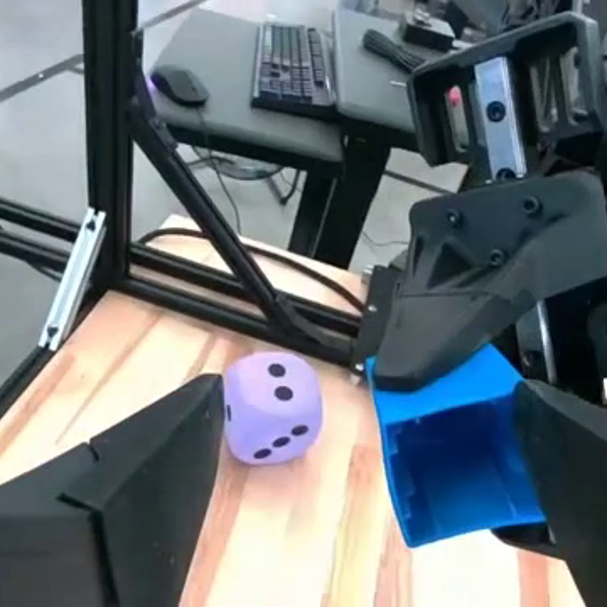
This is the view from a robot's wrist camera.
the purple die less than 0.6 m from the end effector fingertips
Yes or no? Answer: Yes
